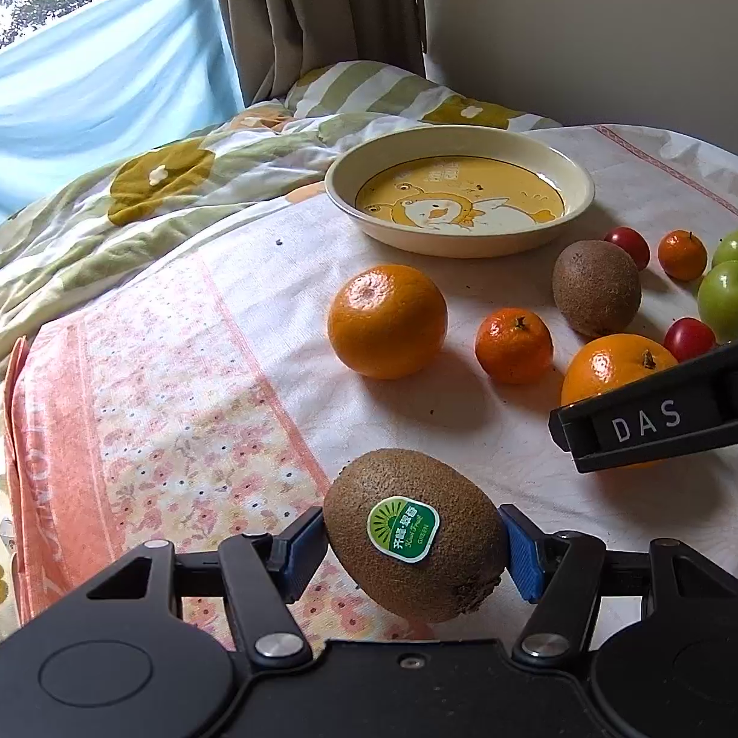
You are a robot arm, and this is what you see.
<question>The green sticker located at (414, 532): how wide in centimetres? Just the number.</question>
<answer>2.0</answer>
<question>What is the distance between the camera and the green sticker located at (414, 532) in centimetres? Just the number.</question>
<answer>12.1</answer>
